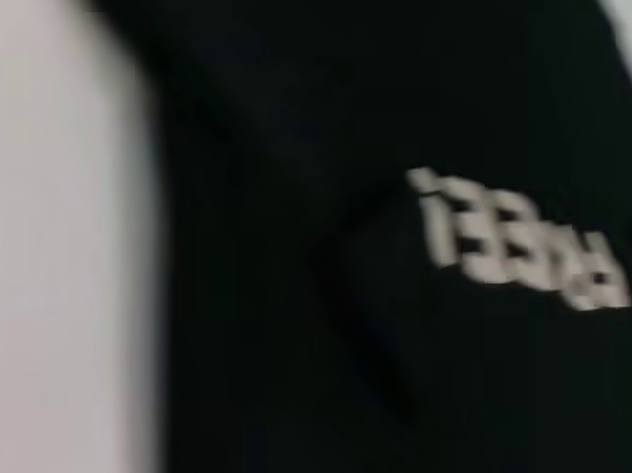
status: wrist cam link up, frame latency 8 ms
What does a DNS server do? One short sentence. It translates domain names into IP addresses.
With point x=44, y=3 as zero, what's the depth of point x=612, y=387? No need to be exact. ~151 mm
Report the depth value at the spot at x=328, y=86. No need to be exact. ~350 mm
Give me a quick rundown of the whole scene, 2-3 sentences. The view is blurry and mostly filled by a very dark surface that looks like fabric, with faint folds or edges. Pale, slanted lettering runs across the right side. A plain light area takes up the left edge.
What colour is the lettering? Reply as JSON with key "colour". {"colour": "off-white"}
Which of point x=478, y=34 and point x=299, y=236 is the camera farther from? point x=478, y=34
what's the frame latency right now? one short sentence Frame latency is 8 ms.
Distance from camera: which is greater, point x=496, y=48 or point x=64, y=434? point x=496, y=48
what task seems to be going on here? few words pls Unclear, no task visible
